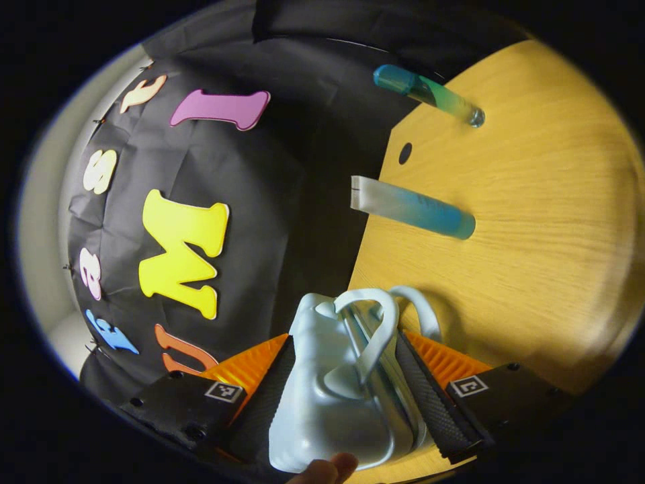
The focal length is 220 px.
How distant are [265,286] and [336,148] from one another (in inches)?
16.79

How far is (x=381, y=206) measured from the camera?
152mm

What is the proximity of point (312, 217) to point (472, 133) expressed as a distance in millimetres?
393

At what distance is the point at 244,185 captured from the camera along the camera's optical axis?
0.485m

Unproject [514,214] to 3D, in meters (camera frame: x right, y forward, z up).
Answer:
(0.145, 0.115, 0.026)

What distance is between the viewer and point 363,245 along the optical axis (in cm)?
50.5

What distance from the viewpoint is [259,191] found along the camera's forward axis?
0.489 meters

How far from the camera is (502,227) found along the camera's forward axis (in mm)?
128

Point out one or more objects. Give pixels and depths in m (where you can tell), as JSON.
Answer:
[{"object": "suitcase", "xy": [334, 384]}, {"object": "table", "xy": [523, 222], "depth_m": 0.107}]

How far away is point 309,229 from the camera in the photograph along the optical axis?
50.9 cm

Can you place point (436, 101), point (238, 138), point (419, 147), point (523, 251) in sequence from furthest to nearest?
point (238, 138), point (419, 147), point (436, 101), point (523, 251)

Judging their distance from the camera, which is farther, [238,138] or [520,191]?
[238,138]

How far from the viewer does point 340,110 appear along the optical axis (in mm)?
482

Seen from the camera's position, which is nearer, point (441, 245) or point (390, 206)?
point (390, 206)

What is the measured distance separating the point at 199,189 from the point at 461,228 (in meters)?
0.562

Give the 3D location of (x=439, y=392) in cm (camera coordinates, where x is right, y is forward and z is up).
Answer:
(4.7, 5.8, -7.0)

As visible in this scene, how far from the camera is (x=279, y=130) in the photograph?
0.475m

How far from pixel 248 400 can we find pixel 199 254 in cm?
52.1
